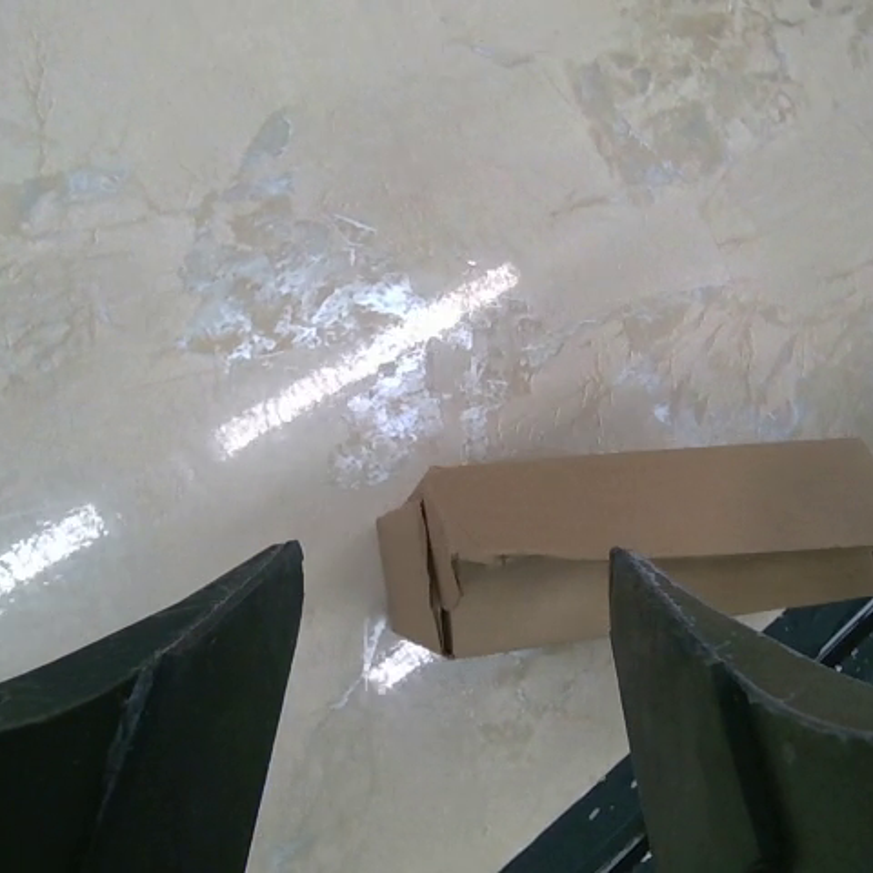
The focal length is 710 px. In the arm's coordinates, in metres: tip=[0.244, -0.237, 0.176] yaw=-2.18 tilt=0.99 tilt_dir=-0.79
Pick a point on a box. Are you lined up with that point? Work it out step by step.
Box: pixel (493, 553)
Where the gripper would land if it went straight down: (365, 546)
Gap right in the image ≈ 0.024 m
Gap up in the image ≈ 0.000 m
Image right, in the arm's axes = (cos(yaw), sin(yaw)) = (cos(-2.18), sin(-2.18)) = (-0.572, -0.820)
Image up, in the arm's axes = (-sin(yaw), cos(yaw)) = (0.820, -0.572)
Move = gap right · image right + gap up · image up = 0.024 · (-0.572, -0.820) + 0.000 · (0.820, -0.572) = (-0.014, -0.020) m
Goal = tip + move = (0.244, -0.237) + (-0.014, -0.020) = (0.230, -0.257) m
Length of the move = √((-0.014)² + (-0.020)²) = 0.024 m
Lined up (within 0.02 m)? 0.024 ≥ 0.02, so no
